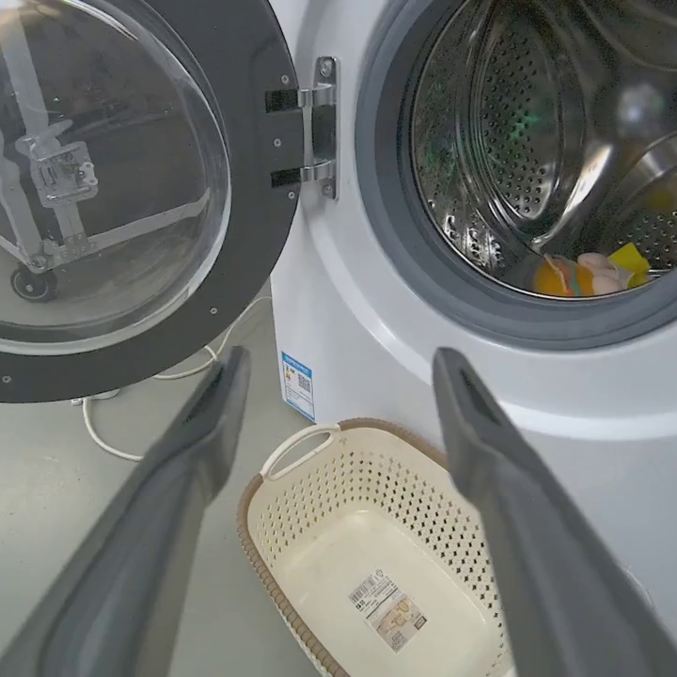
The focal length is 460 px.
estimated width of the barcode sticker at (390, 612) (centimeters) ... 5.3
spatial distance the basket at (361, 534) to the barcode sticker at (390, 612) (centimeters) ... 10.4
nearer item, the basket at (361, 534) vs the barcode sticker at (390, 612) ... barcode sticker
